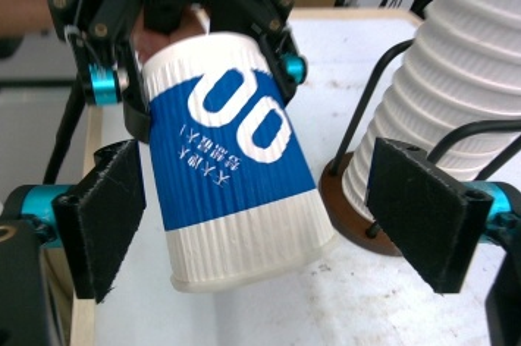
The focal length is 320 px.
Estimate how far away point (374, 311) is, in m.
0.219
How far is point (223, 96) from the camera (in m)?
0.117
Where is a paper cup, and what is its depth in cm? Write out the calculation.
Pixel: (247, 222)
Edges: (192, 39), (259, 279)
Span in the image = √((259 - 192)² + (279 - 39)²) = 249 px
Physical span ≈ 9.1 cm
Depth = focal length · physical span / span in the image = 320 · 9.1 / 249 = 11.7 cm
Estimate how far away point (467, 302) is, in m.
0.228
